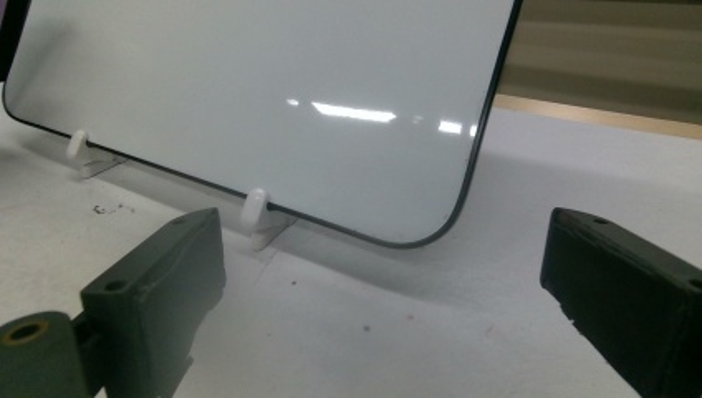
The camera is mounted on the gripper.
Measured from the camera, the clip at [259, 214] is 193 millimetres away.
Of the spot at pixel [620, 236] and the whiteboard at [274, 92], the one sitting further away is the whiteboard at [274, 92].
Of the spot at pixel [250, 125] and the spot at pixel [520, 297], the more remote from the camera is the spot at pixel [250, 125].
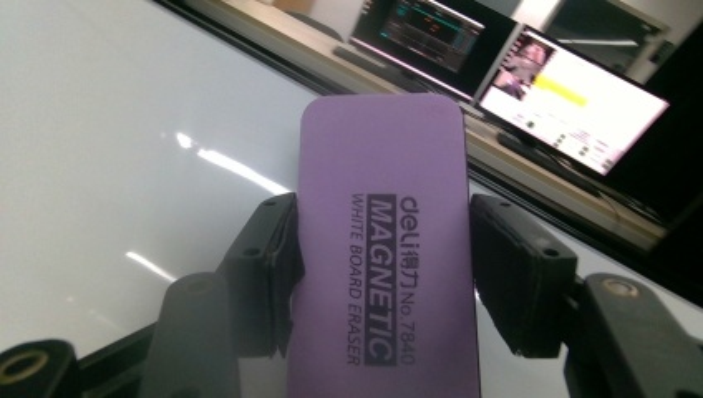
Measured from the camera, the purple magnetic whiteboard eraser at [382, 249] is 93 millimetres away.
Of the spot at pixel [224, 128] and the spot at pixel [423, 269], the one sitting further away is the spot at pixel [224, 128].
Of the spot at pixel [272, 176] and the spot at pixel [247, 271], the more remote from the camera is the spot at pixel [272, 176].
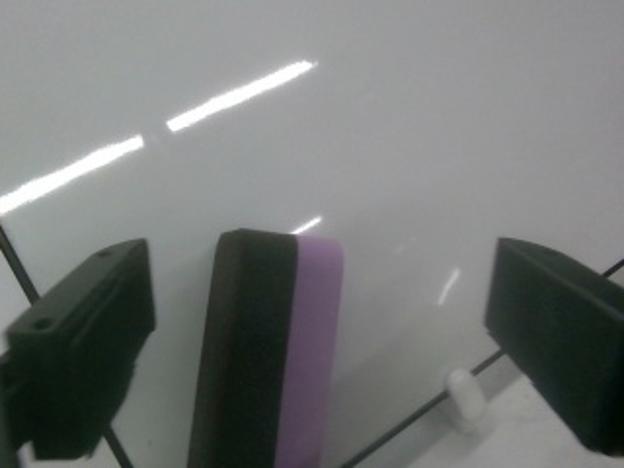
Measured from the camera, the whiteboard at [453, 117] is 185 millimetres away.
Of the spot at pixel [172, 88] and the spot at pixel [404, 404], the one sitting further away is the spot at pixel [404, 404].
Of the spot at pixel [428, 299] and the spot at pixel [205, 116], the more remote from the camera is the spot at pixel [428, 299].
